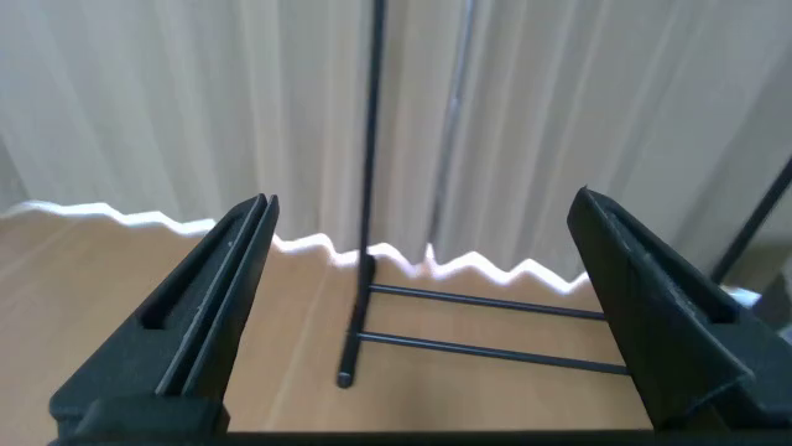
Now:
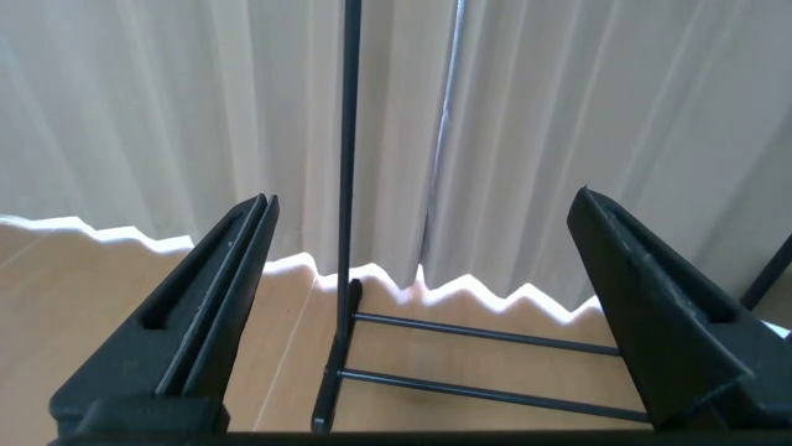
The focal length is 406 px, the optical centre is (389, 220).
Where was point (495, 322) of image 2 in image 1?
[499, 292]
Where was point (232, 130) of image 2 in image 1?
[257, 118]
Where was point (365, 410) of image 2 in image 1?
[384, 366]
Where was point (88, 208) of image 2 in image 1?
[118, 195]
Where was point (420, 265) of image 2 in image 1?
[429, 244]
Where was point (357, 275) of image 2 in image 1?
[371, 253]
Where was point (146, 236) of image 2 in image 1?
[172, 219]
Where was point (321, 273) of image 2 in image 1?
[337, 251]
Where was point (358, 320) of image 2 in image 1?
[373, 291]
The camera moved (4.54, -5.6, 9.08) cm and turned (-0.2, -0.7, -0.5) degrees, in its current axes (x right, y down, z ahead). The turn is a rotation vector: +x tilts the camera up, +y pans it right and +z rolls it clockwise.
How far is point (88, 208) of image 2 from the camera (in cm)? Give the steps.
Match in image 1: (118, 195)
Lens distortion: small
With the camera's turn undone = (118, 195) rotated by (0.2, 0.7, 0.5) degrees = (125, 191)
Parallax in x = 125 - 88 = 37 px
Pixels from centre = 125 - 389 = -264 px
Depth = (focal length × move right - pixels from centre × move ahead) / parallax = (406 × 4.54 - (-264) × 9.08) / 37 = (1843.24 - (-2397.12)) / 37 = 4240.36 / 37 = 114.6 cm
